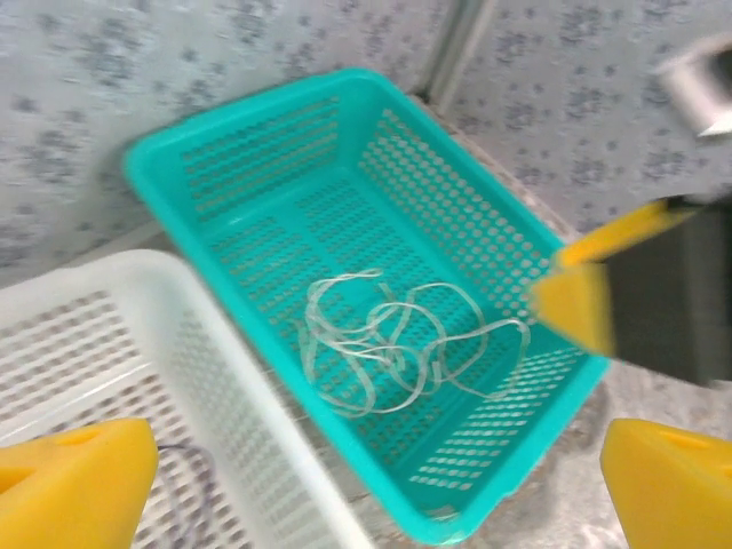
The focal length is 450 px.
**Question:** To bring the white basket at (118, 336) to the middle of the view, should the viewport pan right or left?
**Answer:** left

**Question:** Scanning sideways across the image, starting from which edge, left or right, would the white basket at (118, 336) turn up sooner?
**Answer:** left

